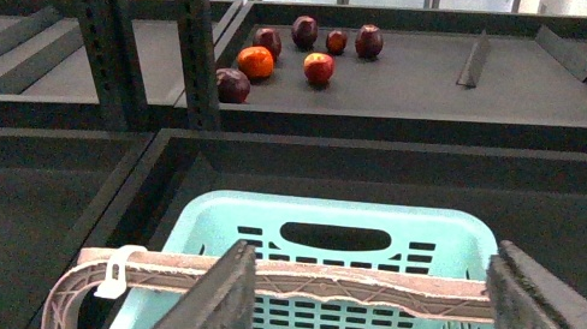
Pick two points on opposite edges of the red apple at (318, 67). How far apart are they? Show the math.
Actual size ≈ 7.8 cm
Edge pixels: (318, 53), (318, 84)
Size in the image = 84 − 53 = 31 px
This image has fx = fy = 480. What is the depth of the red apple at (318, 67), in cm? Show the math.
Distance = focal length × actual size / size in the image = 480 × 7.8 / 31 = 120.8 cm
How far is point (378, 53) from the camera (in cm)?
138.6
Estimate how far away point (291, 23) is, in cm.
157.6
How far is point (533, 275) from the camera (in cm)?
8.5
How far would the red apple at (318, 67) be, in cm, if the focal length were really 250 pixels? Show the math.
Distance = focal length × actual size / size in the image = 250 × 7.8 / 31 = 62.9 cm
